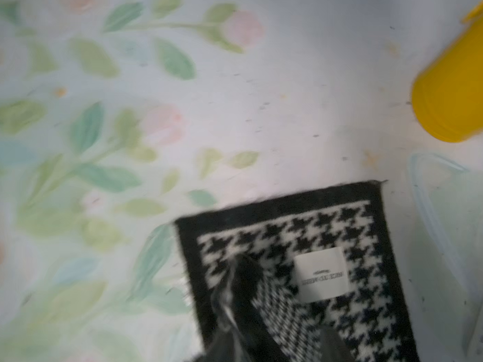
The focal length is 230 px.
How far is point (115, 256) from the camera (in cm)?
20.4
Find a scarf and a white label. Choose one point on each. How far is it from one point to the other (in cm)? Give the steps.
Scarf: at (349, 222), depth ≈ 23.5 cm
White label: at (323, 274), depth ≈ 21.9 cm
Gap across the image ≈ 5.4 cm
Depth gap = 23.5 - 21.9 = 1.6 cm
Distance = sqrt(gap across the image^2 + depth gap^2) = sqrt(5.4^2 + 1.6^2) = 5.6 cm
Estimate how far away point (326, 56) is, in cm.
26.8
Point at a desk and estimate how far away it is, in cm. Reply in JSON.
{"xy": [259, 100], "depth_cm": 24.8}
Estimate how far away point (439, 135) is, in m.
0.266
